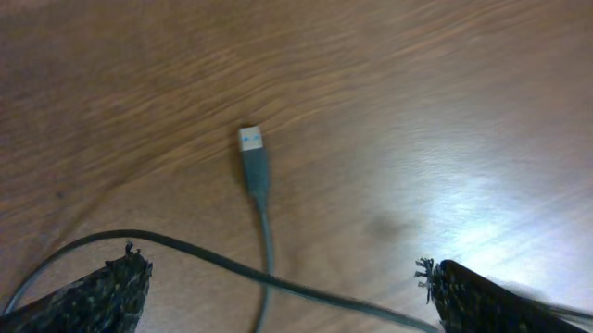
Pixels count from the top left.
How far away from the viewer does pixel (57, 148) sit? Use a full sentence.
Along the camera's viewing axis, pixel (57, 148) is 16.2 centimeters out.

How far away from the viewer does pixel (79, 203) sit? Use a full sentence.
Along the camera's viewing axis, pixel (79, 203) is 16.7 centimeters out.

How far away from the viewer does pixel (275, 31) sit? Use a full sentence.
Along the camera's viewing axis, pixel (275, 31) is 17.6 centimeters out.

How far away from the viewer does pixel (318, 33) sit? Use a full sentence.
Along the camera's viewing axis, pixel (318, 33) is 18.1 centimeters out.

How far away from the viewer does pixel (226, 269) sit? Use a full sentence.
Along the camera's viewing axis, pixel (226, 269) is 19.0 centimeters out.

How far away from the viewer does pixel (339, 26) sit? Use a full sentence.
Along the camera's viewing axis, pixel (339, 26) is 18.3 centimeters out.

